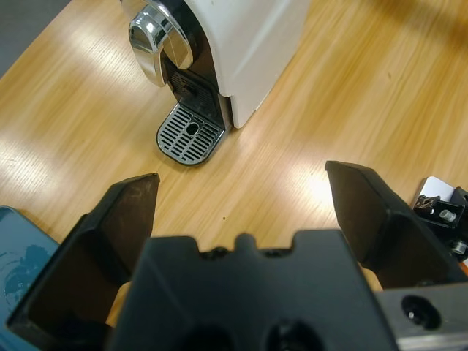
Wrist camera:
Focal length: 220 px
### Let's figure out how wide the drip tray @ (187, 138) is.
My estimate is 8.4 cm.

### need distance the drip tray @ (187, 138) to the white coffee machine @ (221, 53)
Just about 15.5 cm.

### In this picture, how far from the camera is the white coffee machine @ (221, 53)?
Roughly 17.4 cm from the viewpoint.

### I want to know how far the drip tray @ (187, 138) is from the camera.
Looks like 31.3 cm.

